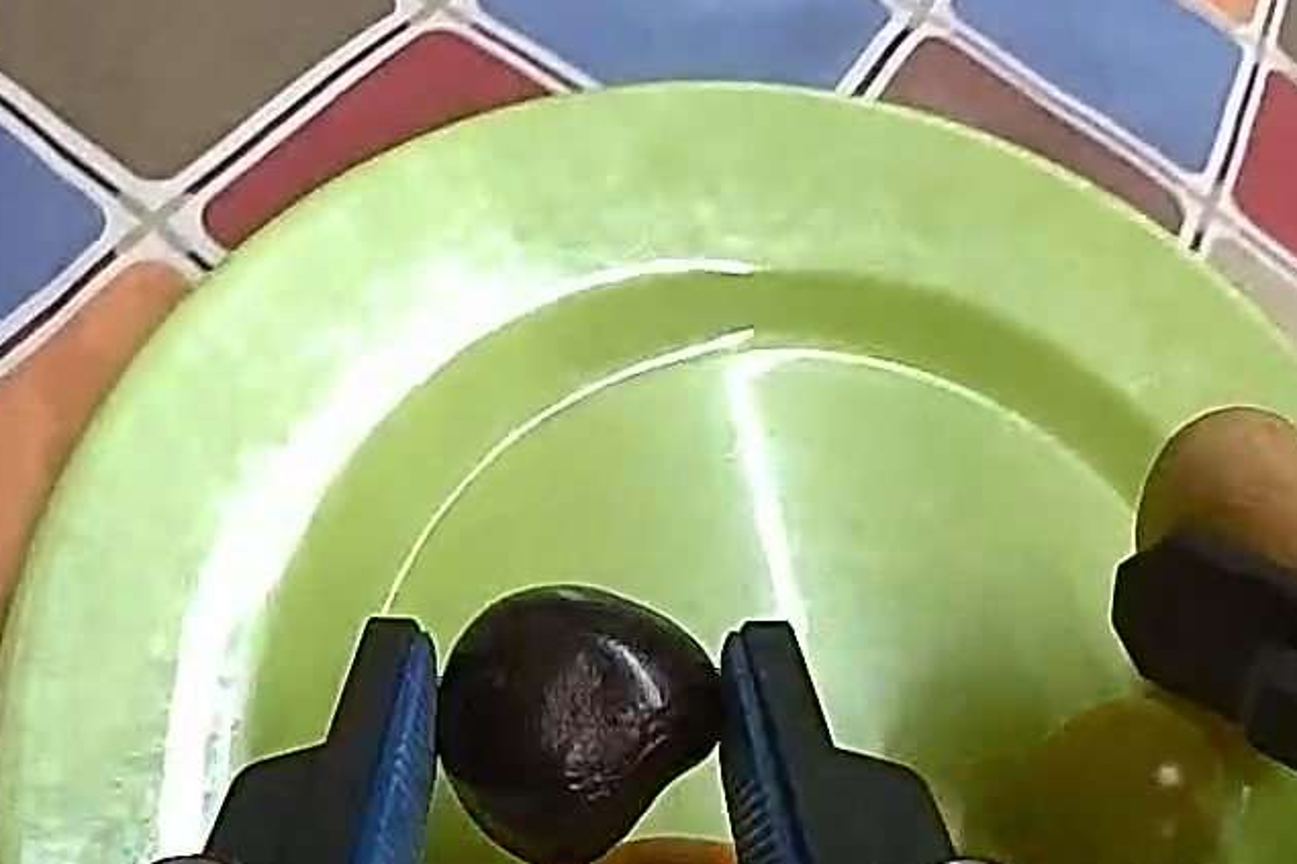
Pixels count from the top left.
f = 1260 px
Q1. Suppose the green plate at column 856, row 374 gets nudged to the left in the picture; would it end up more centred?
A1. yes

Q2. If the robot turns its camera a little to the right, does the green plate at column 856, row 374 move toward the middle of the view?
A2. yes

